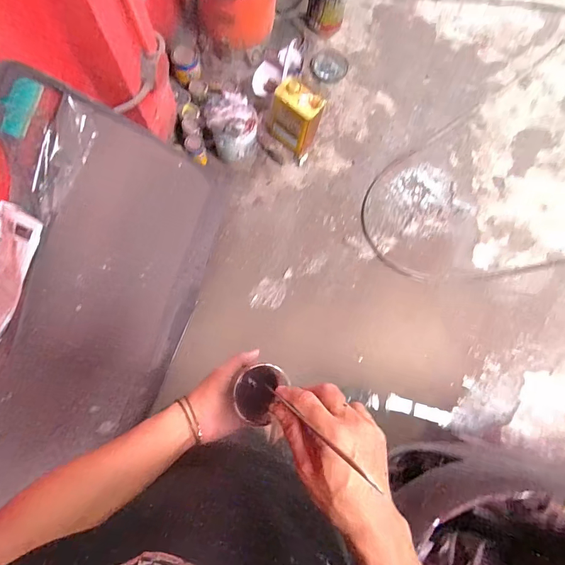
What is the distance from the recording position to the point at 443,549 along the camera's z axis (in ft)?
2.424

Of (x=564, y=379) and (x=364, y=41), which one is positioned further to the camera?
(x=364, y=41)

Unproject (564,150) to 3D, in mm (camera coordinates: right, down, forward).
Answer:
(1067, -501, 1483)

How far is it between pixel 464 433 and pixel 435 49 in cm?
146.6

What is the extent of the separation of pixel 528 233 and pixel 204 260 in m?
1.202

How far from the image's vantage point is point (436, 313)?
4.711 ft

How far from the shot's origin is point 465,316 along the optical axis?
4.677ft

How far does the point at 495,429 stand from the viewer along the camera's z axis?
1350 mm

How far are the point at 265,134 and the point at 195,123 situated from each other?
10.59 inches

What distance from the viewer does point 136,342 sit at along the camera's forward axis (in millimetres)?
1264

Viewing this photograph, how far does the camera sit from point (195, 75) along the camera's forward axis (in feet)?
4.605

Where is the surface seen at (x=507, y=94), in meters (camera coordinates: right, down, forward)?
(0.879, -0.736, 1.519)

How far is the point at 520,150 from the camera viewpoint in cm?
148.6

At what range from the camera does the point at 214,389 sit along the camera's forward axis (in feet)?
1.716

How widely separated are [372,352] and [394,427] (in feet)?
0.865

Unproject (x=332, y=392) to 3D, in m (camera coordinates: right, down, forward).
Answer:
(0.053, 0.119, 0.418)

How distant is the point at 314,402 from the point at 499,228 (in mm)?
1364

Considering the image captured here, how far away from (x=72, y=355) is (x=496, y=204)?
1.549 m

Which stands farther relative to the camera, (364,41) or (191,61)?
(364,41)

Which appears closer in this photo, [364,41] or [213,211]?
[213,211]

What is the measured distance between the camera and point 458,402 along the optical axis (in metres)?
1.370
